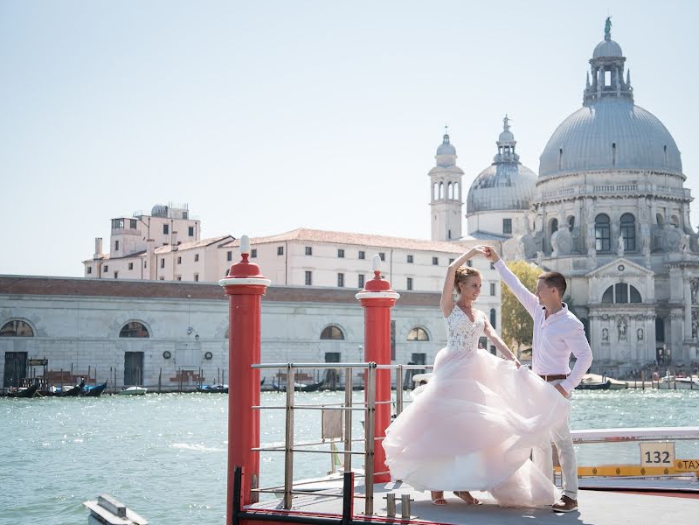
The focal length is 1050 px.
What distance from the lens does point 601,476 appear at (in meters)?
8.41

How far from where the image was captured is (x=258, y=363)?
766cm

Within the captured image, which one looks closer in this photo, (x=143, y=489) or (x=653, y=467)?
(x=653, y=467)

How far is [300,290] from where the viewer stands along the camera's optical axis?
168ft

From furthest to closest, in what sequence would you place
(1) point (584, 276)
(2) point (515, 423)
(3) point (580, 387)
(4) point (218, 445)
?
1. (1) point (584, 276)
2. (3) point (580, 387)
3. (4) point (218, 445)
4. (2) point (515, 423)

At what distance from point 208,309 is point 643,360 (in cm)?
3283

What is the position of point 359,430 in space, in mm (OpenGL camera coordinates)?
(249, -4152, -26155)

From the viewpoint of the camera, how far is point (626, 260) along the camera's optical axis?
70.0 metres

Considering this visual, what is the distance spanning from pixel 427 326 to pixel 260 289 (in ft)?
157

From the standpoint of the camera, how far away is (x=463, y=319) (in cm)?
699

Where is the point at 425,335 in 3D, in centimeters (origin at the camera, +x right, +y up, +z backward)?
(403, -385, -5555)

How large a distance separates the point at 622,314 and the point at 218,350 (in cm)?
3162

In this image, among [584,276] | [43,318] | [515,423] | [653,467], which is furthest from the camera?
[584,276]

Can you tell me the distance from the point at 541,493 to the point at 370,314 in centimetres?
272

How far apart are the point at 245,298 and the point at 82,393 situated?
37.6m

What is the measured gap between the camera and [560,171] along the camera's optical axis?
76.1 m

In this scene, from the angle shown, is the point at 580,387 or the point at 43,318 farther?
the point at 580,387

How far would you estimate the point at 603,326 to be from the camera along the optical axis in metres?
69.9

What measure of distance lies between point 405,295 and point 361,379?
5.96 m

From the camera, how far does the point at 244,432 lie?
775 centimetres

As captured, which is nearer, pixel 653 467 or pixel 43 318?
pixel 653 467

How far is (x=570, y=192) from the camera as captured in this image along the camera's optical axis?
2950 inches

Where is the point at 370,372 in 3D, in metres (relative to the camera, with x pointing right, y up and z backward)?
(0.14, -0.71, -6.83)
